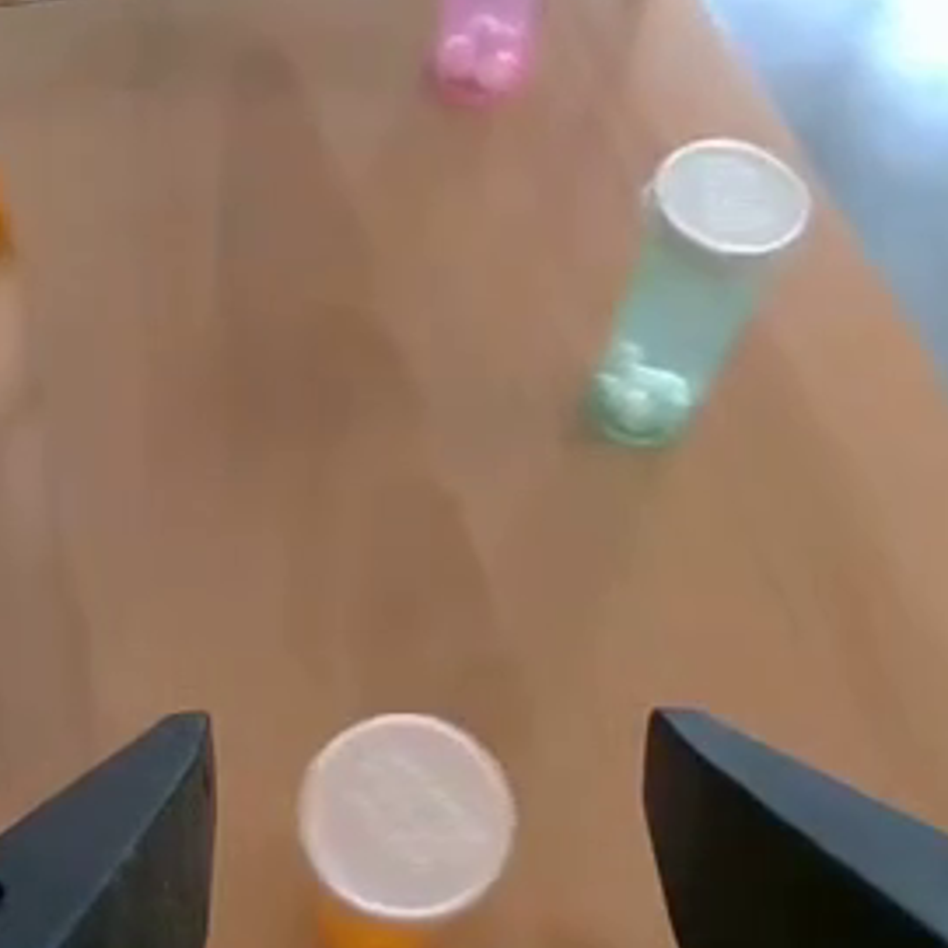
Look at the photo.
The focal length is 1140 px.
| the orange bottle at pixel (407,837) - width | 2.7 cm |
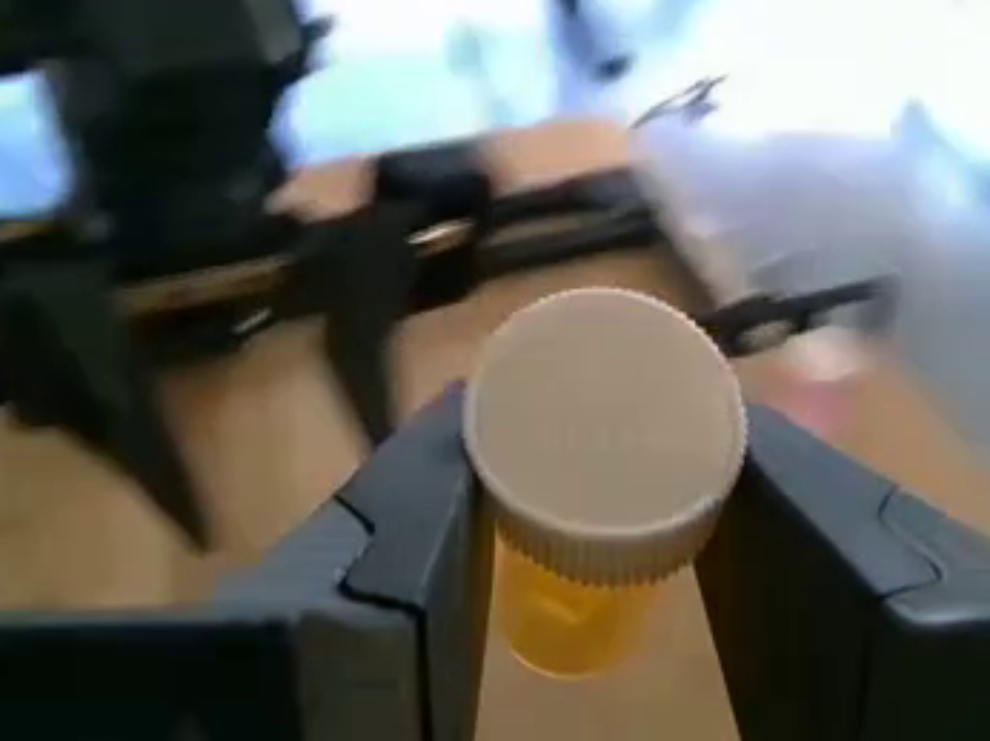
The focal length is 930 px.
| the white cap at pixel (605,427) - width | 2.5 cm |
